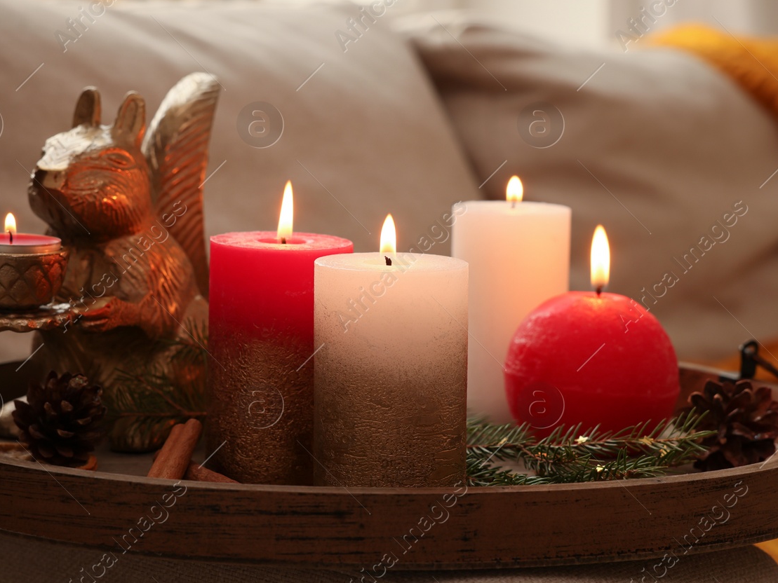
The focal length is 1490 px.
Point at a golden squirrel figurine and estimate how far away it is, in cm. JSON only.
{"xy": [129, 231], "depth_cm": 77.9}
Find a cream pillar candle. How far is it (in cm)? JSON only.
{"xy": [391, 369], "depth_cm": 67.6}
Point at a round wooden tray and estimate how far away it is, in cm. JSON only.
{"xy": [375, 510], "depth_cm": 65.0}
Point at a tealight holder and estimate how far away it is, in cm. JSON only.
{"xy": [11, 272], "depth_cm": 70.2}
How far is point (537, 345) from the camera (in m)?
0.774
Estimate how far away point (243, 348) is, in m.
0.721
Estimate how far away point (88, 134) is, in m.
0.780
